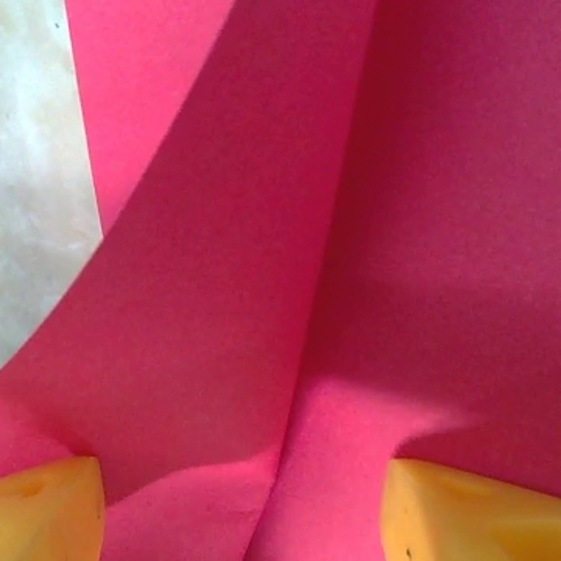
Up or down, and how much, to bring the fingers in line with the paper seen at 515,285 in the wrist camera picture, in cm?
3.8 centimetres up

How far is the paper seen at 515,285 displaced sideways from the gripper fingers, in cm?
3.1 centimetres to the right

